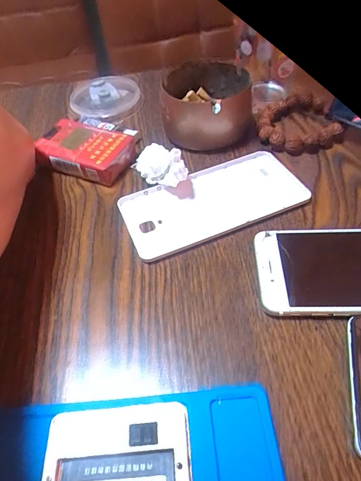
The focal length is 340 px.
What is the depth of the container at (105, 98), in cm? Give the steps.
Edges: (71, 92), (142, 102)
Real span: about 8.4 cm
Span in pixels = sqrt((142 - 71)^2 + (102 - 92)^2) = 72 px
Distance from the camera = focal length * real span / span in pixels = 340 * 8.4 / 72 = 39.7 cm
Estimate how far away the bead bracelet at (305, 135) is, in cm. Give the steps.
Edges: (255, 126), (344, 126)
Real span: about 8.5 cm
Span in pixels = 344 - 255 = 89 px
Distance from the camera = focal length * real span / span in pixels = 340 * 8.5 / 89 = 32.5 cm
